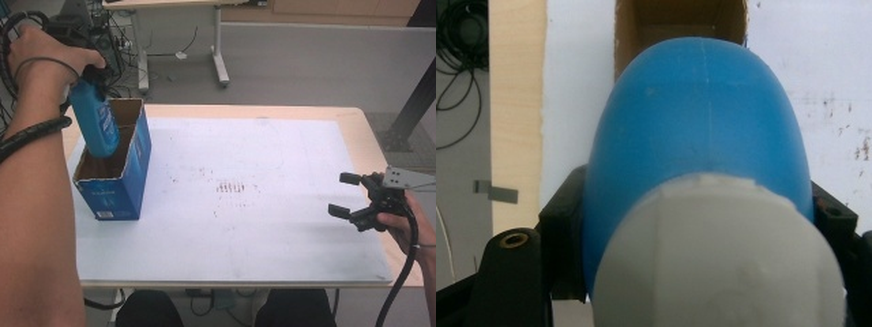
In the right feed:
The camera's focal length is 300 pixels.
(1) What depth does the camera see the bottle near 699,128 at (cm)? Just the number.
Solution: 8.0
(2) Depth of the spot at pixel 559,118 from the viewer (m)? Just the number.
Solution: 0.397
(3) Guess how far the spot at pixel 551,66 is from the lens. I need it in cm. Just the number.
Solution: 38.7
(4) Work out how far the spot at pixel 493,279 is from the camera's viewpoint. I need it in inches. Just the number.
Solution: 2.7
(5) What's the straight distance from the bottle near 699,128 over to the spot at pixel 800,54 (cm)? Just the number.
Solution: 37.3
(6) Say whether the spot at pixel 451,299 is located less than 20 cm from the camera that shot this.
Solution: yes
